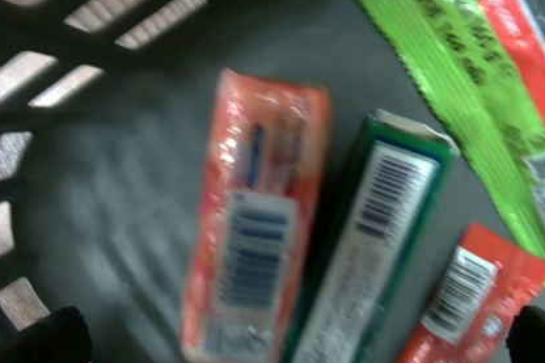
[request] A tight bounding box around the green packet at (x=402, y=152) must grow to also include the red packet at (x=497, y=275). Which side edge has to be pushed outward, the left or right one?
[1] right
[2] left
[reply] 1
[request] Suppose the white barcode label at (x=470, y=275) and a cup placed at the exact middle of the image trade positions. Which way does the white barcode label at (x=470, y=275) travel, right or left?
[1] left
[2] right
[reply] 1
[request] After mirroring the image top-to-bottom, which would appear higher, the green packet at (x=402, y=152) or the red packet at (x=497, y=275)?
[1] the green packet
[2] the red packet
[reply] 2
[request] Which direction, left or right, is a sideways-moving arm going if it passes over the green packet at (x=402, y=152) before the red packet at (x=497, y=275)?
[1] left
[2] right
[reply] 2
